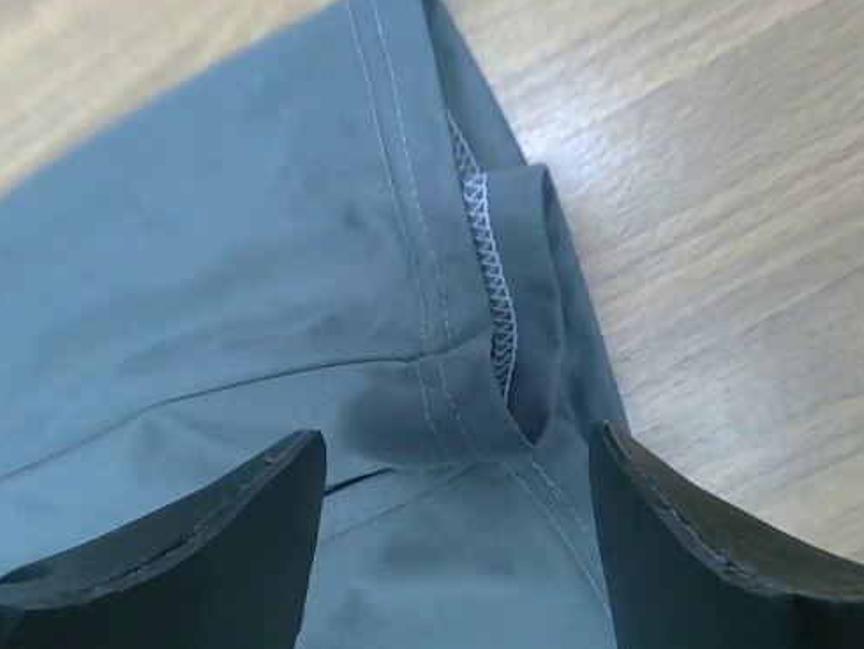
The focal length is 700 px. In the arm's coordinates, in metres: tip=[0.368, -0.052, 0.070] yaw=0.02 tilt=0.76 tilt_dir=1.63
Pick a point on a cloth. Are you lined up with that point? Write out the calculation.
Cloth: at (318, 238)
Going straight down, the gripper lands at: (465, 414)
Gap right in the image: about -0.040 m
Gap up in the image: about 0.047 m
Image right, in the arm's axes = (cos(yaw), sin(yaw)) = (cos(0.02), sin(0.02)) = (1.000, 0.020)
Image up, in the arm's axes = (-sin(yaw), cos(yaw)) = (-0.020, 1.000)
Move = gap right * image right + gap up * image up = -0.040 * (1.000, 0.020) + 0.047 * (-0.020, 1.000) = (-0.041, 0.046) m
Goal = tip + move = (0.368, -0.052) + (-0.041, 0.046) = (0.327, -0.006) m
Distance to move = sqrt((-0.041)^2 + 0.046^2) = 0.062 m
Lined up (within 0.02 m)? 0.062 >= 0.02, so no
